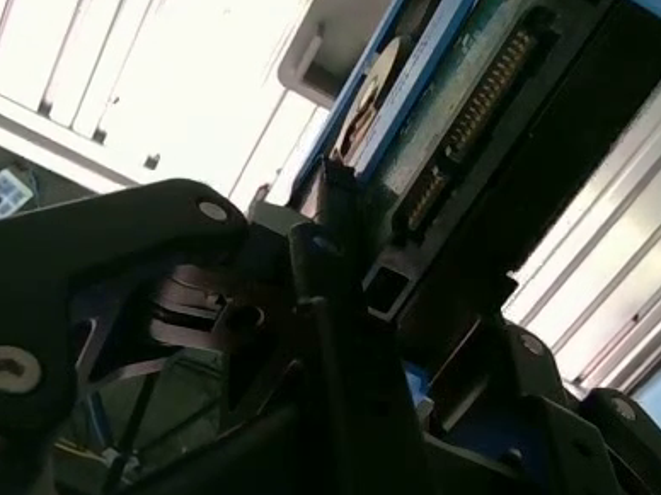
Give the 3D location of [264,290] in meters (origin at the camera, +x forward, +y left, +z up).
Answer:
(0.114, 0.011, -0.007)

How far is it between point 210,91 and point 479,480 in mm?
421

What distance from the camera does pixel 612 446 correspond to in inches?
4.38

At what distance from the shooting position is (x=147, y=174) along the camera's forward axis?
19.67 inches

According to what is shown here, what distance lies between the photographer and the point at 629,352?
1.867 feet

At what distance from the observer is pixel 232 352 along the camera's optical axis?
11.2 cm

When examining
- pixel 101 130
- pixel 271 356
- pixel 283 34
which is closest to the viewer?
pixel 271 356

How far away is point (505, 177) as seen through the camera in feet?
0.37

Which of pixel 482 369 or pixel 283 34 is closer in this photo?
pixel 482 369

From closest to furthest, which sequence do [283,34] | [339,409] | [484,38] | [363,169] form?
[339,409] < [484,38] < [363,169] < [283,34]

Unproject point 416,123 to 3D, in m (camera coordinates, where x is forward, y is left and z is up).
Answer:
(0.145, -0.018, 0.026)

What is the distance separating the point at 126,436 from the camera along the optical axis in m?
1.40

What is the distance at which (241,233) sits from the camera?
11.2 centimetres

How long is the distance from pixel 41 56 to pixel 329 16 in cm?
19.6

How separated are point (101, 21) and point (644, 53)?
0.42m

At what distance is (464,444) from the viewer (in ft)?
0.38

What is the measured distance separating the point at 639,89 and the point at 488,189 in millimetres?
28

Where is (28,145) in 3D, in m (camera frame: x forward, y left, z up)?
(0.489, 0.215, 0.073)

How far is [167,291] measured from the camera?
0.11m

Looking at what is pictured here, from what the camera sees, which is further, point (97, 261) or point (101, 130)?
point (101, 130)

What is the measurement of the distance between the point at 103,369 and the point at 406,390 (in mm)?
46

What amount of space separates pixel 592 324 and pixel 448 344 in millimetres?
472

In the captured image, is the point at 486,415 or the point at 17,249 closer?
the point at 17,249
